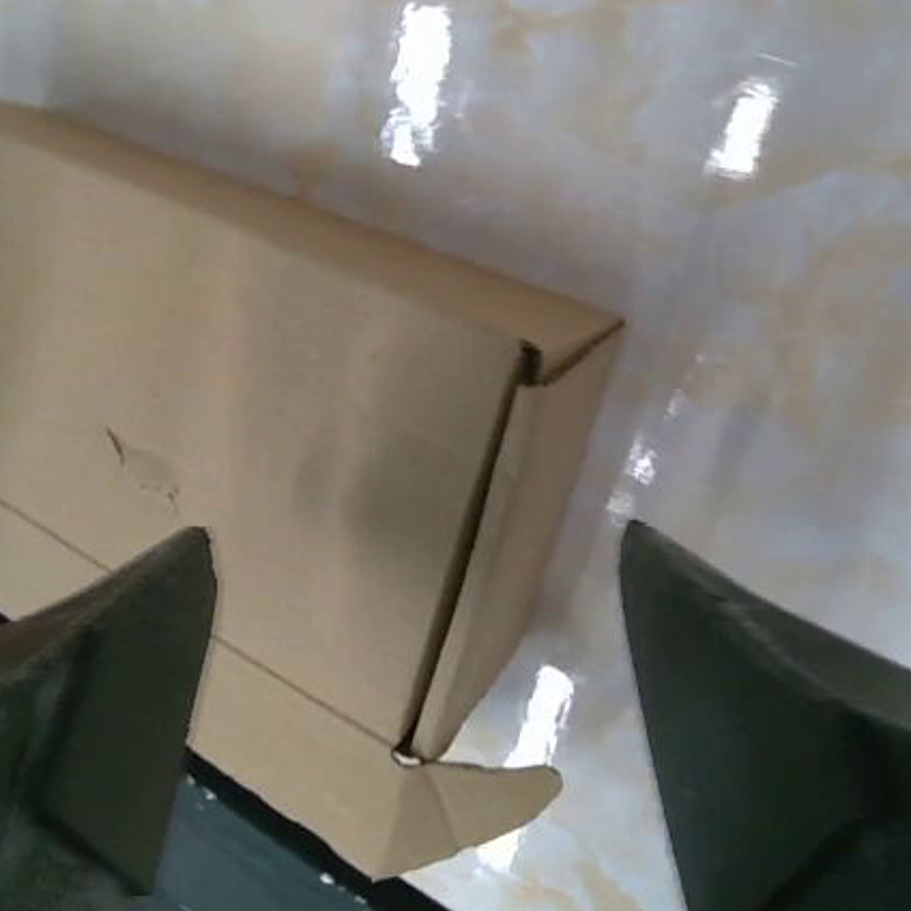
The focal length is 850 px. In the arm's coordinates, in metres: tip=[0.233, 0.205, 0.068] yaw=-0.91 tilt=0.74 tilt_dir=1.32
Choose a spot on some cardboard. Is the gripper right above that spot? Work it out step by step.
Cardboard: at (136, 346)
Going straight down, the gripper lands at: (438, 530)
Offset right in the picture ~ -0.072 m
Offset up in the picture ~ 0.026 m
Picture right, in the arm's axes = (cos(yaw), sin(yaw)) = (cos(-0.91), sin(-0.91)) = (0.614, -0.790)
Picture up, in the arm's axes = (-sin(yaw), cos(yaw)) = (0.790, 0.614)
Move = offset right * picture right + offset up * picture up = -0.072 * (0.614, -0.790) + 0.026 * (0.790, 0.614) = (-0.024, 0.073) m
Goal = tip + move = (0.233, 0.205) + (-0.024, 0.073) = (0.209, 0.278) m
Length of the move = sqrt((-0.024)**2 + 0.073**2) = 0.077 m
Lined up (within 0.02 m)? 0.077 >= 0.02, so no
